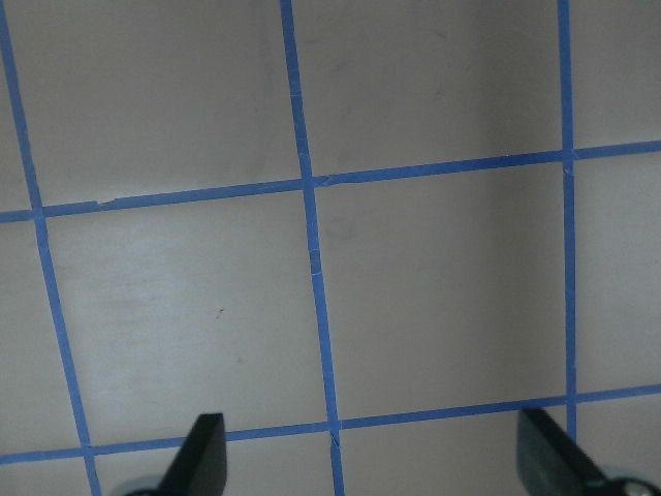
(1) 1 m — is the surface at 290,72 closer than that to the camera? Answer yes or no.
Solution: yes
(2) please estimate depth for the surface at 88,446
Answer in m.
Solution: roughly 0.479 m
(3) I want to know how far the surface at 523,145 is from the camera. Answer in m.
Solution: roughly 0.439 m
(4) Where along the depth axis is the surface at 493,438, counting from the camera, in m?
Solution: roughly 0.488 m
